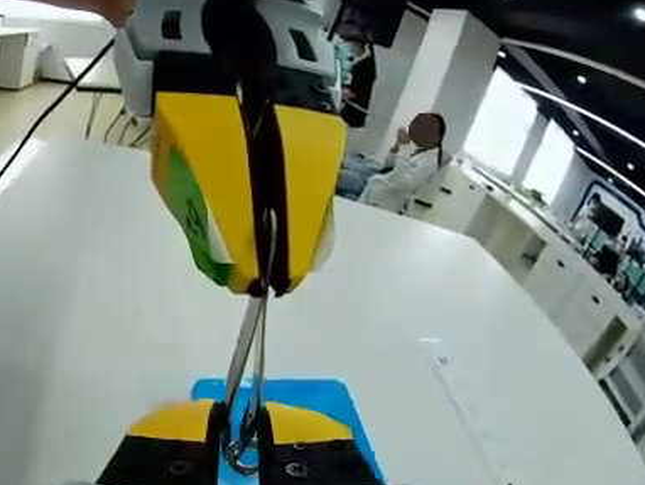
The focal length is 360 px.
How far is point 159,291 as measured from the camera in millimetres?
334

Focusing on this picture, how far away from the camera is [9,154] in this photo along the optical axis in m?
1.57

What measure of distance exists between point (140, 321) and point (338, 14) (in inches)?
74.55

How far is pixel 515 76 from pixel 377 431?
590.0 centimetres

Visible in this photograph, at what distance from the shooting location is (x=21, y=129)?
1.90 meters

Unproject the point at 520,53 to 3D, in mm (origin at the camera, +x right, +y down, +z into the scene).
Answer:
(2849, -2466, 3812)

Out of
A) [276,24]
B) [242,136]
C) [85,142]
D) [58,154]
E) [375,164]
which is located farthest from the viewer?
[375,164]

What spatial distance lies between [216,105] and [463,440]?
410 millimetres

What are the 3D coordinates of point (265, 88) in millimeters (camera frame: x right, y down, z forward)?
(-15, -45, 97)

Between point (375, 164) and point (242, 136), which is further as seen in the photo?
point (375, 164)

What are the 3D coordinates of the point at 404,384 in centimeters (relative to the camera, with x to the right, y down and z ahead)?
(10.0, 15.9, 38.1)

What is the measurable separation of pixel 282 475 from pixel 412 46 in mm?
4991

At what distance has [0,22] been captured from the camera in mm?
2206

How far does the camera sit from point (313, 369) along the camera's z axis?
1.125 ft

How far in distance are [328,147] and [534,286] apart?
2.78m

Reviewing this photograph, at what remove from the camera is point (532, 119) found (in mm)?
4930

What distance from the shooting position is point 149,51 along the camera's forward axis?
83 millimetres

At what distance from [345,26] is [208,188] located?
2.01m

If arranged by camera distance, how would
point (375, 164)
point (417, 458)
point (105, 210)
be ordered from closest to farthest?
point (417, 458) → point (105, 210) → point (375, 164)

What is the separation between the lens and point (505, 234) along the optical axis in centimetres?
309.5

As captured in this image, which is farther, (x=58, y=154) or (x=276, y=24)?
(x=58, y=154)

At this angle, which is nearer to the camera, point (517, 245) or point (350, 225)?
point (350, 225)

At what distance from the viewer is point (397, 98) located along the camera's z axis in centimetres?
438.5
